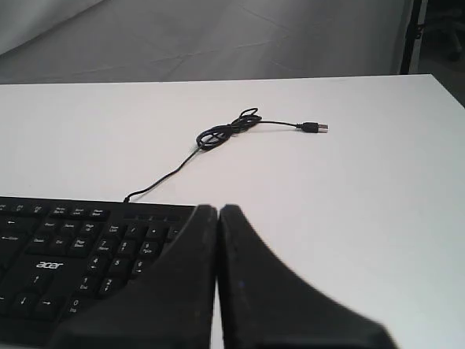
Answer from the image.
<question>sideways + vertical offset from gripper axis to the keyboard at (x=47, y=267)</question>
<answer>Go 13.6 cm left and 13.5 cm down.</answer>
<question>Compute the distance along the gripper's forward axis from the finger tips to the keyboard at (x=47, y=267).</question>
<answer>16.9 cm ahead.</answer>
